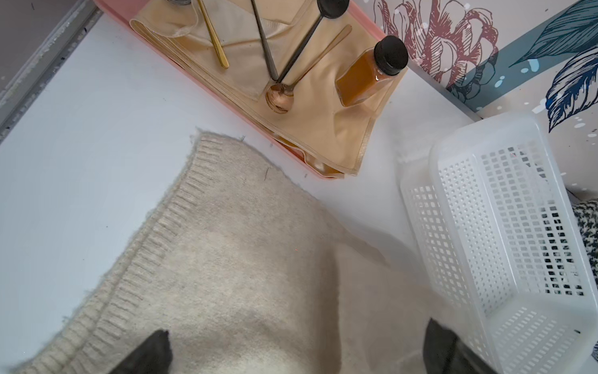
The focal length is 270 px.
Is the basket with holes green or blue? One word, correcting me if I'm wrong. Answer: White
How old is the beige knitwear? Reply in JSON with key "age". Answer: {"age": "can't tell from the photo"}
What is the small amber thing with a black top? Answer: A lidded jar
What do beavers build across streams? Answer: Dams
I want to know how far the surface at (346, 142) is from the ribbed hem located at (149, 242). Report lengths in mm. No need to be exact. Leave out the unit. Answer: 282
